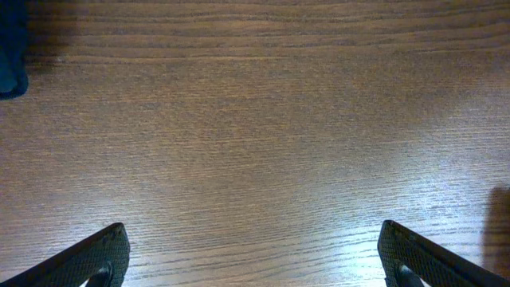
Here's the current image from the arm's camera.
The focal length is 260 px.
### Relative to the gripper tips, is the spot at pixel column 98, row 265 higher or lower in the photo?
lower

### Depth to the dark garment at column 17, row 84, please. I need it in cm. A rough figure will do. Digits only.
14

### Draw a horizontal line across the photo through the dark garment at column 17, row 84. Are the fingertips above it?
no

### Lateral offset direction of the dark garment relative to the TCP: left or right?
left

